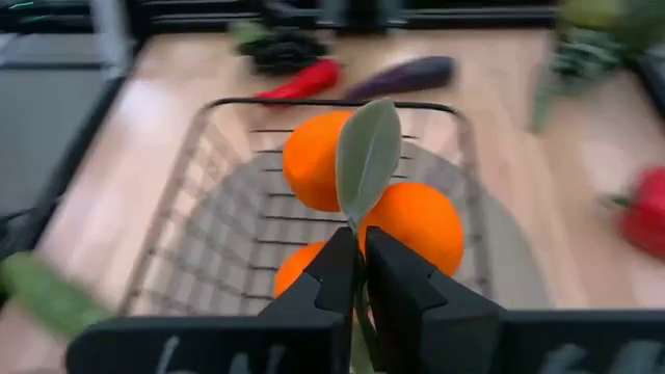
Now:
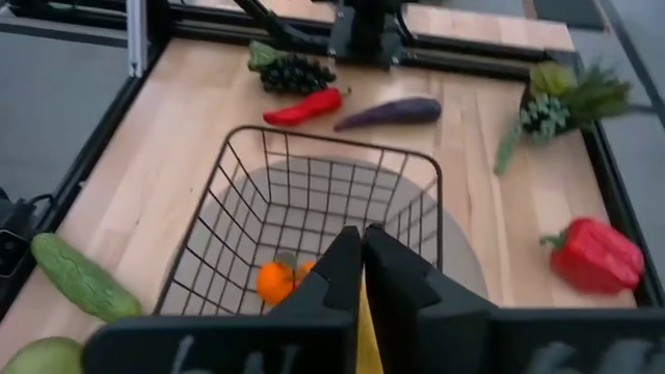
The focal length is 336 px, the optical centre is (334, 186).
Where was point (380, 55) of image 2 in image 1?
[378, 18]
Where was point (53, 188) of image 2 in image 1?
[29, 204]
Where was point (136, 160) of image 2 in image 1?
[119, 164]
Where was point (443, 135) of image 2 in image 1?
[464, 97]
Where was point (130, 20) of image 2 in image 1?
[103, 18]
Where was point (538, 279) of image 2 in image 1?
[607, 251]
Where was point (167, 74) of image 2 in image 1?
[149, 71]
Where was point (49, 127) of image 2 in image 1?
[27, 140]
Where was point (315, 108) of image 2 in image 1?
[311, 82]
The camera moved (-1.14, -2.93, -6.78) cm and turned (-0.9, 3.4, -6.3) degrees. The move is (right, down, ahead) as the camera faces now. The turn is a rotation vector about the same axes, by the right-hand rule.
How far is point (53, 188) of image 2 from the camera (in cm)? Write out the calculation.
Same point in image 1: (29, 204)
Lens distortion: small
With the camera's turn undone = (29, 204) rotated by (0.9, -3.4, 6.3) degrees = (-9, 163)
Disparity in x = -9 - 53 = -62 px
Pixels from centre = -9 - 334 = -343 px
Depth = (focal length · move right - pixels from centre · move ahead) / disparity = (336 · (-1.14) - (-343) · (-6.78)) / (-62) = (-383.04 - 2325.54) / (-62) = -2708.58 / (-62) = 43.7 cm
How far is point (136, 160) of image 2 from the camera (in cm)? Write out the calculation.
Same point in image 1: (119, 164)
Lens distortion: small
With the camera's turn undone = (119, 164) rotated by (0.9, -3.4, 6.3) degrees = (94, 132)
Disparity in x = 94 - 136 = -42 px
Pixels from centre = 94 - 334 = -240 px
Depth = (focal length · move right - pixels from centre · move ahead) / disparity = (336 · (-1.14) - (-240) · (-6.78)) / (-42) = (-383.04 - 1627.2) / (-42) = -2010.24 / (-42) = 47.9 cm
